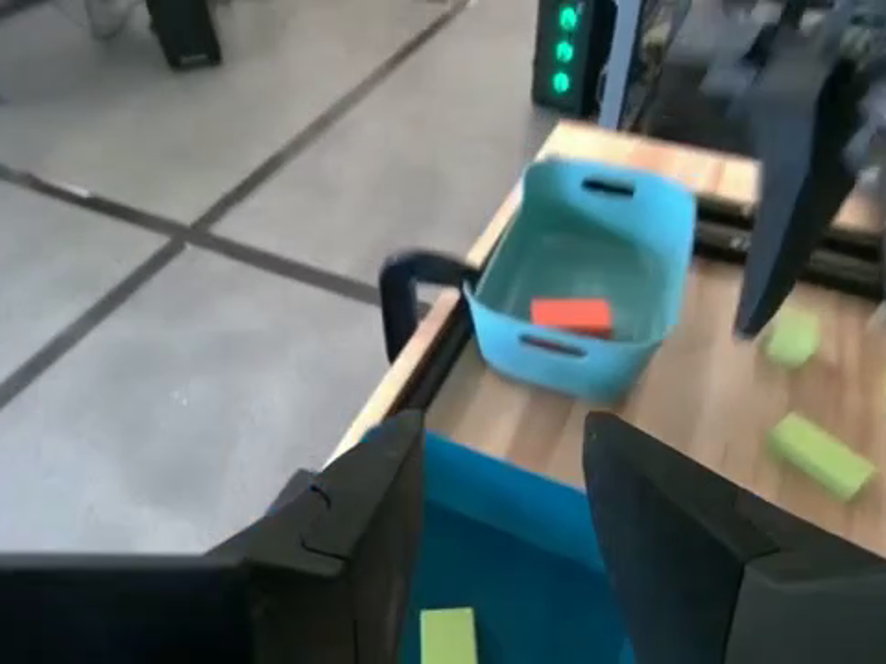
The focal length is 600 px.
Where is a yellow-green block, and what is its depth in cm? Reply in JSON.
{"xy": [802, 441], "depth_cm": 40.7}
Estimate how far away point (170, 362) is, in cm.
161.5
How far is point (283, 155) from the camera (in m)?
2.32
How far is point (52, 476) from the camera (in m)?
1.38
